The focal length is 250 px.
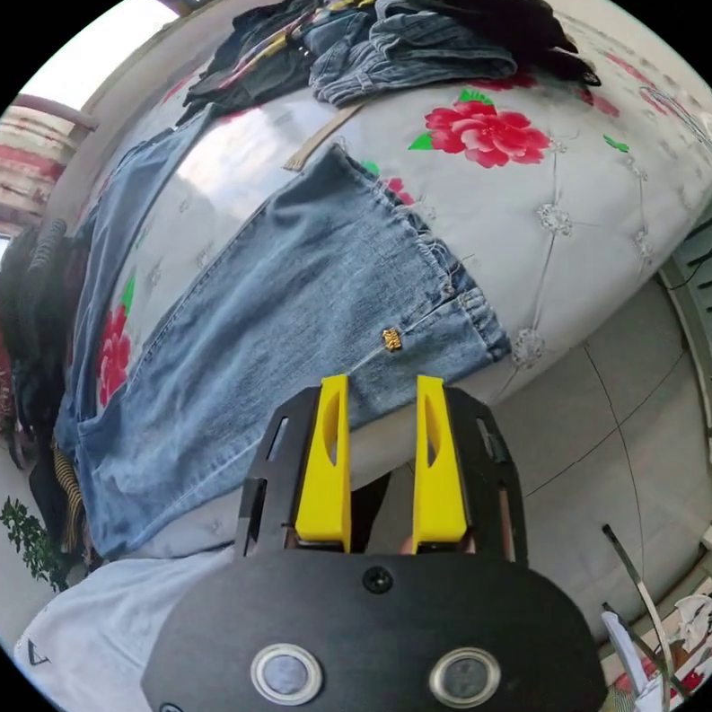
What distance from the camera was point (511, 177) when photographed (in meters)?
0.18

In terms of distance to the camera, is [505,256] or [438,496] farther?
[505,256]

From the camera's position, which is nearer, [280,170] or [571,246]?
[571,246]

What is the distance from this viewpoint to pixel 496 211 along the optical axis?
18.3 centimetres

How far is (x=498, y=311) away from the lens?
0.578ft

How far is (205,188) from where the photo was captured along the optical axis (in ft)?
1.03

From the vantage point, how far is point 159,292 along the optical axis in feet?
1.03

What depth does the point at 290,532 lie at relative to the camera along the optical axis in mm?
57

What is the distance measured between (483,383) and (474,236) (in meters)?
0.12

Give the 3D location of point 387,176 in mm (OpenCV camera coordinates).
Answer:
(29, -182, 222)

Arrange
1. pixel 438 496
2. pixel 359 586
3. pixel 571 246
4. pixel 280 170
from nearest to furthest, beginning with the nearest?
pixel 359 586, pixel 438 496, pixel 571 246, pixel 280 170

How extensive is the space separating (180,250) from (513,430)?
1.09 meters

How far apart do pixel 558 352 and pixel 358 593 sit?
0.23 metres

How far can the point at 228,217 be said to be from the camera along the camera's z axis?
0.28 meters

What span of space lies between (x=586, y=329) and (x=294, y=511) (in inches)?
10.16

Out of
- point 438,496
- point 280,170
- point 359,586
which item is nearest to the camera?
point 359,586

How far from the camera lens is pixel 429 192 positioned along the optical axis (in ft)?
0.68

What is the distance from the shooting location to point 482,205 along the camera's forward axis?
0.19m

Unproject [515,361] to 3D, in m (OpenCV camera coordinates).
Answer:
(0.125, 0.002, 0.175)

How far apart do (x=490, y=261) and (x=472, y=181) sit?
89mm

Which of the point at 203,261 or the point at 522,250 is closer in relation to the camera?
the point at 522,250

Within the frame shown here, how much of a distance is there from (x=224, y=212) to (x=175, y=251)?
10.3cm

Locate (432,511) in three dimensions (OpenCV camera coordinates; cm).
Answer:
(2.1, 4.2, 5.9)
